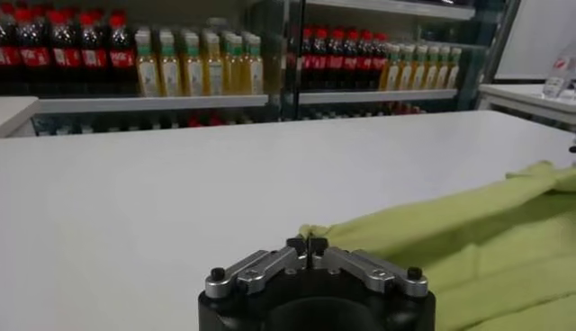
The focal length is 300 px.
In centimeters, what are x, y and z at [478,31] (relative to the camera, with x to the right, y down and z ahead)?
(87.5, -63.9, 135.2)

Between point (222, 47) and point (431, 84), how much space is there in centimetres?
98.7

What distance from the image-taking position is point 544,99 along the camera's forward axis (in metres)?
1.10

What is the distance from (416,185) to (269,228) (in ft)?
0.77

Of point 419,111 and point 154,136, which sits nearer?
point 154,136

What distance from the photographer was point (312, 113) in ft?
4.59

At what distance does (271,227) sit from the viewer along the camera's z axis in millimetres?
321

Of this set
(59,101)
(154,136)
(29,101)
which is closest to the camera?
(154,136)

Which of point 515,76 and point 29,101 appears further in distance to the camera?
point 515,76

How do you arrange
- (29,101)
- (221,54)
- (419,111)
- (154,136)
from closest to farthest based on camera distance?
(154,136) < (29,101) < (221,54) < (419,111)

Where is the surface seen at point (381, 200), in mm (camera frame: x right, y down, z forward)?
(121, 39, 387)

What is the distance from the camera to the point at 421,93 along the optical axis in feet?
4.46

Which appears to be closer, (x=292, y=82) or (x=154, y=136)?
(x=154, y=136)

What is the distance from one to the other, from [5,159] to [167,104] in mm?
611

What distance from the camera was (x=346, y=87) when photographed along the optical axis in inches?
49.16

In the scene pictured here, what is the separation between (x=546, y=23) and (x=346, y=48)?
2257 millimetres

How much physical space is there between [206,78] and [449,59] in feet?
3.70

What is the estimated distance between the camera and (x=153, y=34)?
955mm

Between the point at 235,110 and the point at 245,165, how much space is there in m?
0.87

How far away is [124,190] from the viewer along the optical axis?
359 mm

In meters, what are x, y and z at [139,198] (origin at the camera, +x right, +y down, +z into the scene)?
(-0.174, 0.033, 0.347)

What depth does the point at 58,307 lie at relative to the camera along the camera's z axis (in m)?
0.22

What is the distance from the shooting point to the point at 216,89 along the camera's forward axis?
1.04 meters
